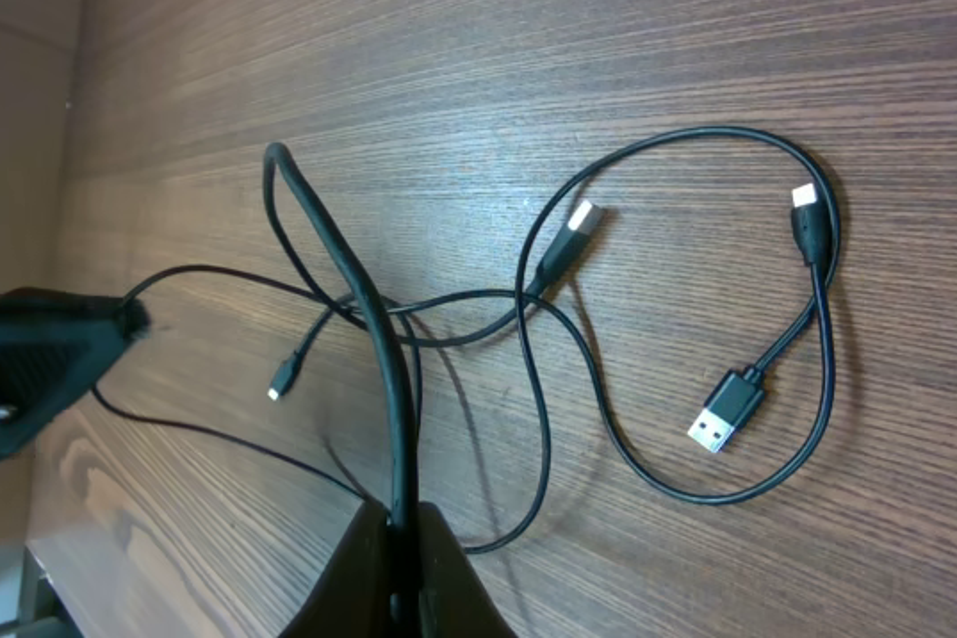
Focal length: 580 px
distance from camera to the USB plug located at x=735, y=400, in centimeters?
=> 20.8 centimeters
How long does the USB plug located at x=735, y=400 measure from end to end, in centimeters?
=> 3.4 centimeters
